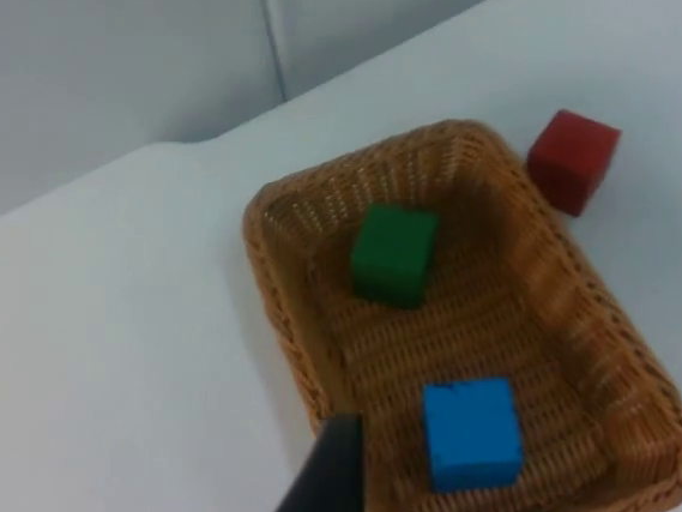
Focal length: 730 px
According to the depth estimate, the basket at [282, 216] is 52.5 centimeters from the camera.
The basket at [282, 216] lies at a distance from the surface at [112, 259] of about 15.5 centimeters.
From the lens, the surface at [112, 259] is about 58.5 centimeters away.
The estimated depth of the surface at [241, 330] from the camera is 53.8 centimeters.
